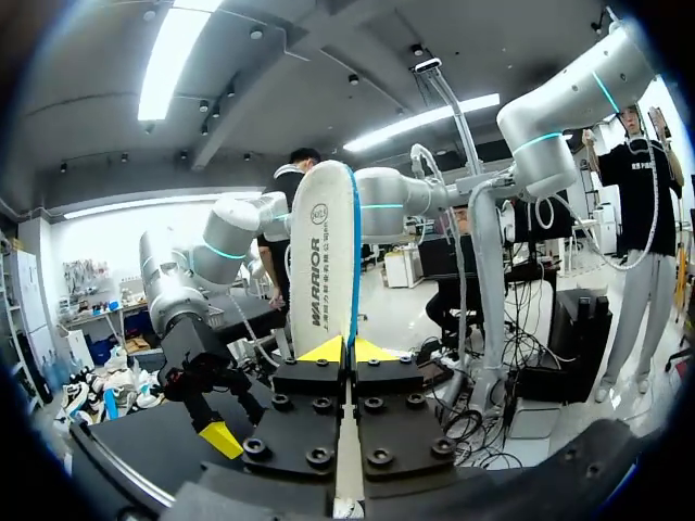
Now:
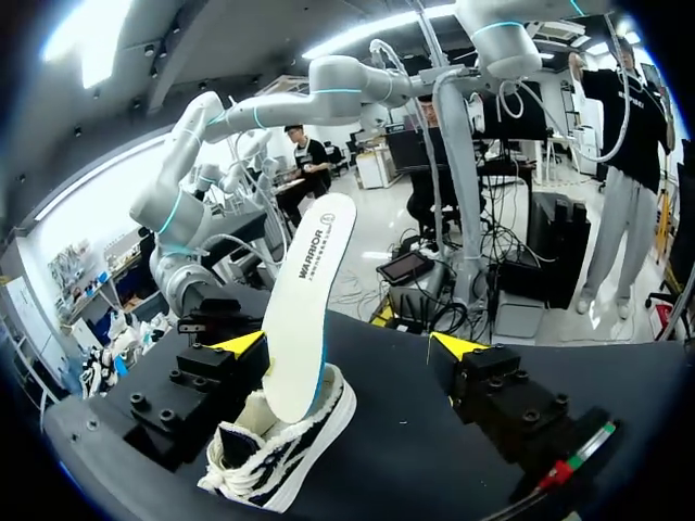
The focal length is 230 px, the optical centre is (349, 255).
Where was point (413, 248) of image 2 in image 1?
[433, 356]
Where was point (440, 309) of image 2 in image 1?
[454, 417]
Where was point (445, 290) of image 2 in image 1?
[462, 397]
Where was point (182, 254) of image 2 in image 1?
moved
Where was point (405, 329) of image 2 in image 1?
hidden
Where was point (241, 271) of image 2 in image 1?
[254, 351]
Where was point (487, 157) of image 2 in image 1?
[514, 263]
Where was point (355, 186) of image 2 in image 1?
[380, 283]
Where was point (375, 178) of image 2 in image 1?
[401, 277]
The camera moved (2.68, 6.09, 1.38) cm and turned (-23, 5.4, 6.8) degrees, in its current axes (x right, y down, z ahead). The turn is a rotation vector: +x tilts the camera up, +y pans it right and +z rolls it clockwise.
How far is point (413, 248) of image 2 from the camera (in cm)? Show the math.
Match in image 1: (433, 356)
Lens distortion: too large to triangulate
Depth by eye ≈ 130.1 cm
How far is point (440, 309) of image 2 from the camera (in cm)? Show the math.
Match in image 1: (454, 417)
Lens distortion: too large to triangulate
Depth by eye ≈ 110.7 cm
